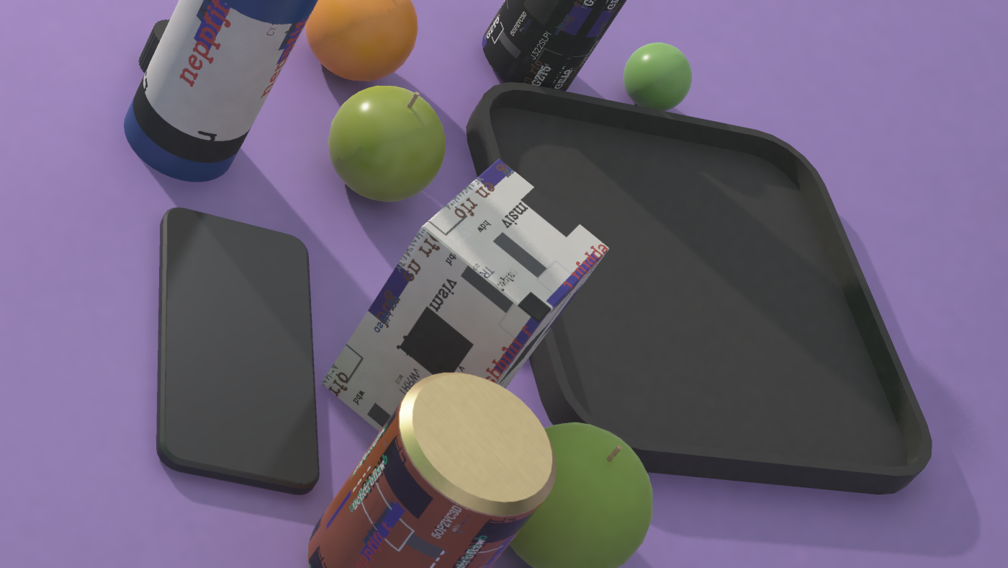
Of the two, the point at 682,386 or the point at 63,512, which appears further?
the point at 682,386

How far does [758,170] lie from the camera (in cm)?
126.0

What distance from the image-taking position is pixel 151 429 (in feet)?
2.981

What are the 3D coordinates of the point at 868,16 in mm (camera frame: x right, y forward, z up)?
(267, 1458, 195)

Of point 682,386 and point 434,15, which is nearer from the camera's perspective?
point 682,386

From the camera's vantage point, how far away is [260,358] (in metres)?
0.956

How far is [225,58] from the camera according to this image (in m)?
0.965

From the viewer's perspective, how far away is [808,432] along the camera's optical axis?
3.658 feet

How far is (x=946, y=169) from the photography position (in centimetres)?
137.0

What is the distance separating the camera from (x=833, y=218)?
1235 millimetres

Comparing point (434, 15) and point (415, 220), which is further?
point (434, 15)

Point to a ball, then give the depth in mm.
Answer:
(657,76), 1221 mm

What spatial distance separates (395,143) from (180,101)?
11.7cm

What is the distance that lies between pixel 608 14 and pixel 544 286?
303 mm

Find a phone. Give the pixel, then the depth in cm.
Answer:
(235,354), 95.0 cm

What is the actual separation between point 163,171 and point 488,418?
0.262 m

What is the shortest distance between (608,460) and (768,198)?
0.364 meters

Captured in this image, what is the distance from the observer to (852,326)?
119.8 centimetres

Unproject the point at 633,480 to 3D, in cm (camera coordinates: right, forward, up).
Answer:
(6.1, 93.1, -9.2)
